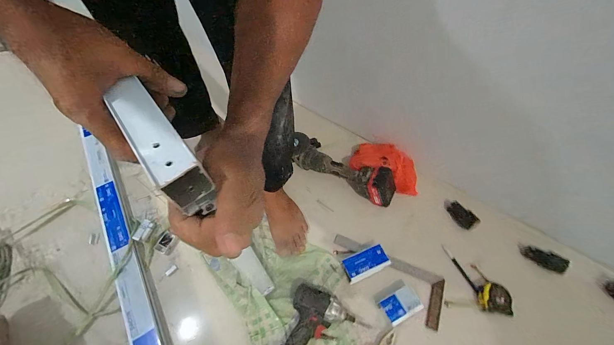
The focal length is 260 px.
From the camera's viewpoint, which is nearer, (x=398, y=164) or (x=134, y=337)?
(x=134, y=337)

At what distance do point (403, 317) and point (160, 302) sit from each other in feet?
2.012

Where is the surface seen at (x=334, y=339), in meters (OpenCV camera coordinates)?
(0.065, 0.396, 0.623)

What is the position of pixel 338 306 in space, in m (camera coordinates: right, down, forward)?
(0.073, 0.315, 0.616)

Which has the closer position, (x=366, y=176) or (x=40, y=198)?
(x=366, y=176)

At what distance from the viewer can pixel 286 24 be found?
0.282 meters

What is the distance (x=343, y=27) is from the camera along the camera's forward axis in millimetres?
865

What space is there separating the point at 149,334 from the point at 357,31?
1006 millimetres

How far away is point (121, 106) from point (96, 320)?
70.4 centimetres

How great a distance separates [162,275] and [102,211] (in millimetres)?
280

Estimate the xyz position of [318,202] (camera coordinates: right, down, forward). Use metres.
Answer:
(0.036, 0.094, 0.834)

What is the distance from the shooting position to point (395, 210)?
81.9 centimetres

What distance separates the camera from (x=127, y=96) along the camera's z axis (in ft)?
0.774

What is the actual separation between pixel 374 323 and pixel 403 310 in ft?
0.255

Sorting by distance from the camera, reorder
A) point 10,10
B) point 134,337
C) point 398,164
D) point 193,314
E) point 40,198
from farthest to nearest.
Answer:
point 40,198, point 398,164, point 193,314, point 134,337, point 10,10

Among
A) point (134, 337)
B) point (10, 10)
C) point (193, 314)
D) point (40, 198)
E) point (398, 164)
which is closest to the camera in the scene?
point (10, 10)

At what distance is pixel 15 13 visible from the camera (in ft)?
0.666

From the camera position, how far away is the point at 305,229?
0.770 metres

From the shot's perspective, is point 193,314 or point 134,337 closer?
point 134,337

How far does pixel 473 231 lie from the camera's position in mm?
750

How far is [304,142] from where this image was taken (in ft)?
2.850

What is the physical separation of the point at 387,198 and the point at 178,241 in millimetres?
621

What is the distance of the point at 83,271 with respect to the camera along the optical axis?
2.380ft
